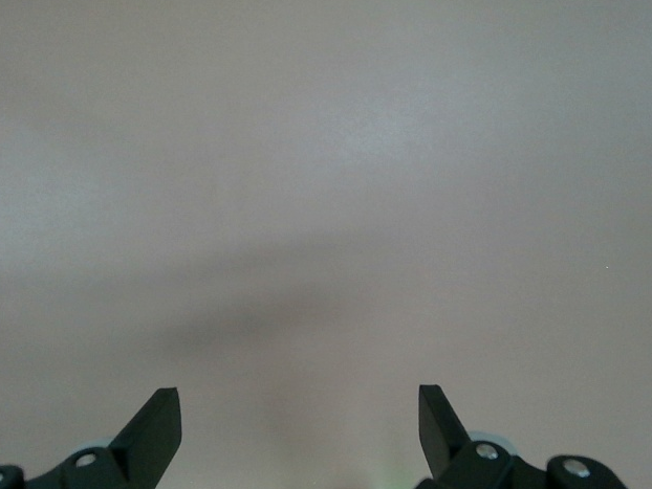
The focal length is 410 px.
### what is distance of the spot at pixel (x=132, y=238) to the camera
Roughly 63.8 centimeters.

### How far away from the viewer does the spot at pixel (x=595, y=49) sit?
Roughly 57.3 centimeters.

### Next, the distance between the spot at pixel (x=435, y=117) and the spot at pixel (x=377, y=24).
Roughly 15.6 centimeters.

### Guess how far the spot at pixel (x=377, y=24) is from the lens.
Roughly 57.7 centimeters.

